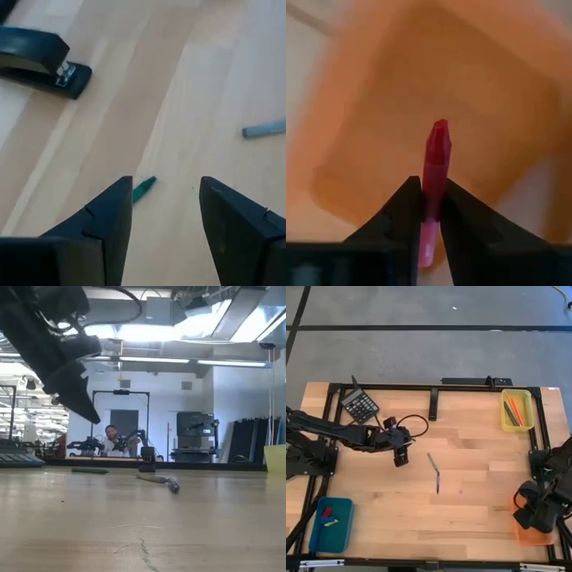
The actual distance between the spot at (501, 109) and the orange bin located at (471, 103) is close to 1.8 cm.
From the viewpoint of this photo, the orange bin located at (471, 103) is 15.8 cm away.
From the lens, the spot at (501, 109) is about 16.0 cm away.
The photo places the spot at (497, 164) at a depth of 17.5 cm.
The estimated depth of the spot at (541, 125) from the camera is 16.4 cm.
